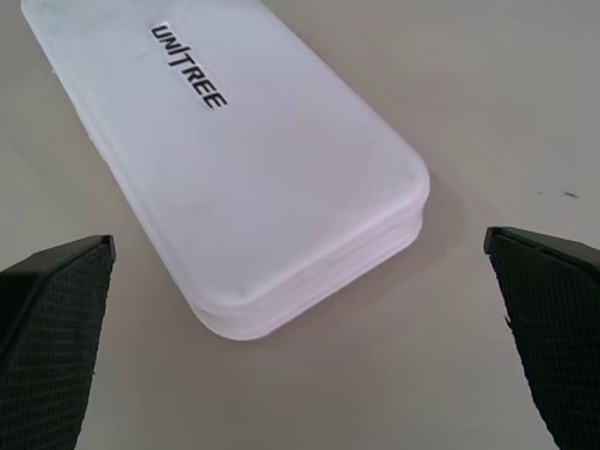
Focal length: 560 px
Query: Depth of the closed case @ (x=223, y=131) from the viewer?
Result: 7.1 inches, roughly.
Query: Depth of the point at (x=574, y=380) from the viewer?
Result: 3.1 inches, roughly.
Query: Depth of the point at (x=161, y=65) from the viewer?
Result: 7.9 inches, roughly.
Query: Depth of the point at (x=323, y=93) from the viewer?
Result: 7.3 inches, roughly.
